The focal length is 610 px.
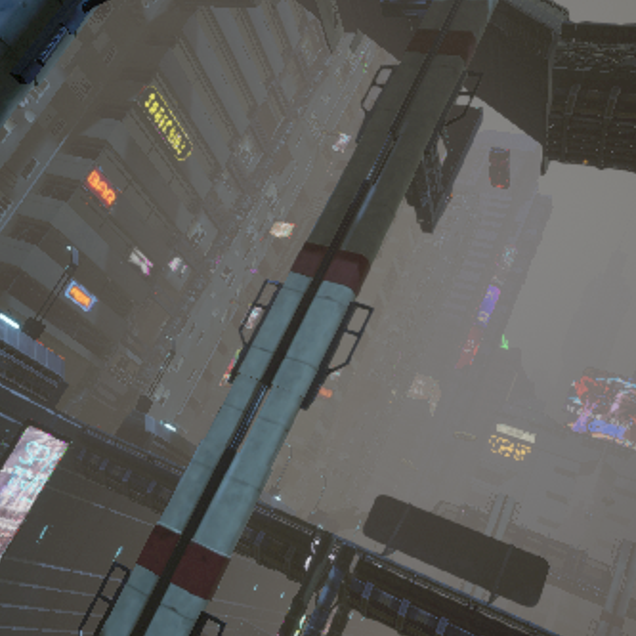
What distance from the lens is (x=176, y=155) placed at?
4150 centimetres

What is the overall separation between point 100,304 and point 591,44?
1185 inches

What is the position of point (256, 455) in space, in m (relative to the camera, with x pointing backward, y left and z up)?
(-15.67, 1.58, -3.64)

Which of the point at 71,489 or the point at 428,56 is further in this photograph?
the point at 71,489

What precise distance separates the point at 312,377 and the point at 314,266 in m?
3.44

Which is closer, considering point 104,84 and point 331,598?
point 331,598

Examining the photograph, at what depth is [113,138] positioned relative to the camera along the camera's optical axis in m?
37.1

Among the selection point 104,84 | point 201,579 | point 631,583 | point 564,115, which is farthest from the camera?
point 631,583

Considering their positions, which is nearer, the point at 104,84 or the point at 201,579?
the point at 201,579

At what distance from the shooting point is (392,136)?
64.9ft

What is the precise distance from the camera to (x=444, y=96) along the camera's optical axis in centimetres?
2004

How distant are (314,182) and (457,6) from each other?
149 feet

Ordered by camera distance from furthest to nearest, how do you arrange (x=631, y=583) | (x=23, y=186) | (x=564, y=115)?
(x=631, y=583)
(x=23, y=186)
(x=564, y=115)

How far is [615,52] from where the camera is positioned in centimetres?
2069

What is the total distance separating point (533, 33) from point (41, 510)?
2702cm

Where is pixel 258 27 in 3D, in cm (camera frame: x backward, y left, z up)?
(-4613, 420, 2058)

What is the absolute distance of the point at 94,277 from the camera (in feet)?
126

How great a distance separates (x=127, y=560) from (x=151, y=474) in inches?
404

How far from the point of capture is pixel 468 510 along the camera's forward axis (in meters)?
71.9

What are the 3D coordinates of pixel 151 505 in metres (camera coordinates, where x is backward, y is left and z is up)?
(-24.48, 6.76, -7.72)

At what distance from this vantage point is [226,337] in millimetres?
59342

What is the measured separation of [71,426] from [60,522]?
474 cm

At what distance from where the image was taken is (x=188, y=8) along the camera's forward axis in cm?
4167
